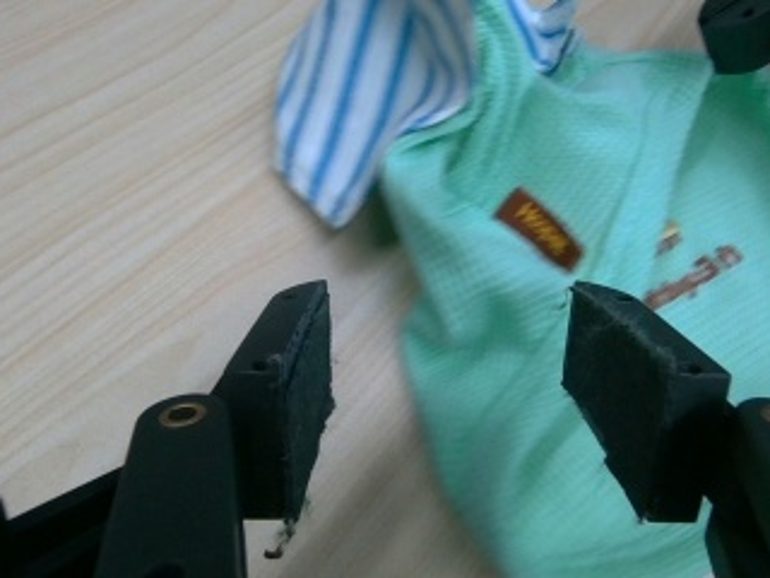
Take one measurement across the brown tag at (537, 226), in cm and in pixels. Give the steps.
Real size ≈ 2.8 cm
Endpoints: (506, 200), (578, 260)
Size in the image = √((578 − 506)² + (260 − 200)²) = 94 px
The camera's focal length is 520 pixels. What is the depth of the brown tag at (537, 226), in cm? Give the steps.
Depth = focal length × real size / size in the image = 520 × 2.8 / 94 = 15.5 cm
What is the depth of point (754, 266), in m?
0.178
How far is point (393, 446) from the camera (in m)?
0.143
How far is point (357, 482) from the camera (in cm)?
13.8
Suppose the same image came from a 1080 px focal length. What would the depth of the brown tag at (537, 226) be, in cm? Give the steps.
Depth = focal length × real size / size in the image = 1080 × 2.8 / 94 = 32.2 cm
